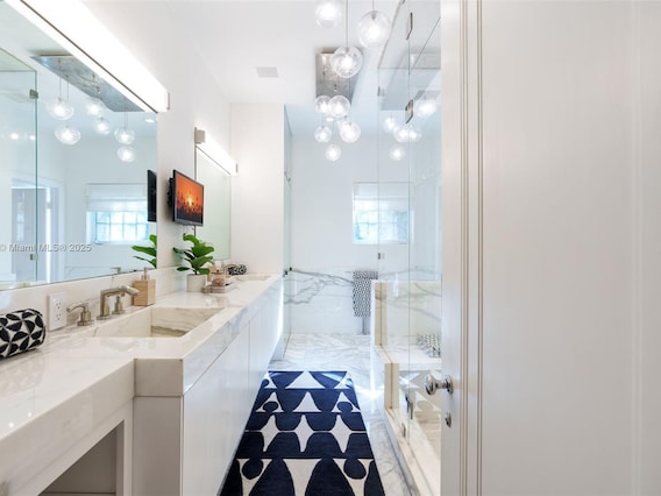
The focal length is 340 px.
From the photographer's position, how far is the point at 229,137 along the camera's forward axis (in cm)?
372

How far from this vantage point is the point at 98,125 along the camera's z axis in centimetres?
146

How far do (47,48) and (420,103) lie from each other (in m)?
1.62

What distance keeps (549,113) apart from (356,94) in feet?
11.2

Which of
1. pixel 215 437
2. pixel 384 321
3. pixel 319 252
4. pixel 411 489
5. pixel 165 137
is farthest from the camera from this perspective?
pixel 319 252

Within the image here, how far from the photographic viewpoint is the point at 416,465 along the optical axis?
5.38 feet

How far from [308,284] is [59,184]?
3716 mm

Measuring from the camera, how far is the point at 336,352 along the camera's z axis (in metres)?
3.89

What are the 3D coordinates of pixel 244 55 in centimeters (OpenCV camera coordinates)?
(-71, -159, 280)

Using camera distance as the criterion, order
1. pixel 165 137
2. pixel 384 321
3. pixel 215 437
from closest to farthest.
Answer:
pixel 215 437 → pixel 165 137 → pixel 384 321

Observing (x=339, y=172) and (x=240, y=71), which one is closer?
(x=240, y=71)

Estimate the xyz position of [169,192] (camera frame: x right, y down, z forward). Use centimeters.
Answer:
(-103, -35, 214)

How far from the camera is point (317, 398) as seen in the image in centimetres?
262

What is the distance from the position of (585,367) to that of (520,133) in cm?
33

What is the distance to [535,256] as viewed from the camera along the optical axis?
498 mm

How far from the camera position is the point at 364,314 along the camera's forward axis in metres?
4.68

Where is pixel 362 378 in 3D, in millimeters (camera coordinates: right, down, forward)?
(281, 1179, 3109)

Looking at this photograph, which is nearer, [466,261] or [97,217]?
[466,261]

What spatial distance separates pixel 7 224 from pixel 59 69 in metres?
0.64

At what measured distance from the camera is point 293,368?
3.31 m

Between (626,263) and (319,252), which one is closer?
(626,263)

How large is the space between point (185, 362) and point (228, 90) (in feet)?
10.5

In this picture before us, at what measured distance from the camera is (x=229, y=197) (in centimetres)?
369
